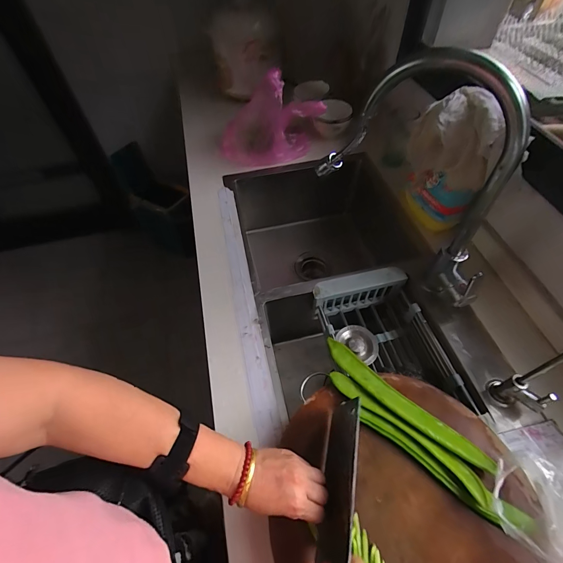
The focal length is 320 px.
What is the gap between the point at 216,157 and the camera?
918 mm

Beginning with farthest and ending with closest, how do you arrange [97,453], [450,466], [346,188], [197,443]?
[346,188]
[450,466]
[197,443]
[97,453]

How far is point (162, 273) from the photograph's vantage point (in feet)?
5.41

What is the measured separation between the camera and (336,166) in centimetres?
57.7

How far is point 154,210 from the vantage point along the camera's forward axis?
54.31 inches

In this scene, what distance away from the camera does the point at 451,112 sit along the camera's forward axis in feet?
1.81

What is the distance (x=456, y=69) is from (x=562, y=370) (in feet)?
1.60

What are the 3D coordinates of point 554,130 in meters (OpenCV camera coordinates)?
(0.518, -0.288, 0.604)

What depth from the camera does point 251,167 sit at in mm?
853

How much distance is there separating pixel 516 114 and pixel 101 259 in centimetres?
175.3

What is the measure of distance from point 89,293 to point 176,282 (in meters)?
0.43

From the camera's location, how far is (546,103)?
24.98 inches

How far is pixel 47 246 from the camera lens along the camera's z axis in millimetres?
1645

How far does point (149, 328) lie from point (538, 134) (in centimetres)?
164.0

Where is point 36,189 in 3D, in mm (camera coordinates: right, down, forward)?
(-1192, -450, 1546)

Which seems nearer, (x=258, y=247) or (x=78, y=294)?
(x=258, y=247)

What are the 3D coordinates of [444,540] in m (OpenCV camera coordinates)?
(0.193, 0.308, 0.377)

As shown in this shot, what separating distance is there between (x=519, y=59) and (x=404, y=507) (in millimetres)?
1067

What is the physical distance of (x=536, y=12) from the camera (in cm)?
96.0

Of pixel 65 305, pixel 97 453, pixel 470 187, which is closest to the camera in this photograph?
pixel 97 453

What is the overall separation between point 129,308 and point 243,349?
1.27 meters

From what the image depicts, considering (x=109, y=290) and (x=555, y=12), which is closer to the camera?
(x=555, y=12)

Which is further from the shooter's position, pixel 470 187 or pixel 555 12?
pixel 555 12
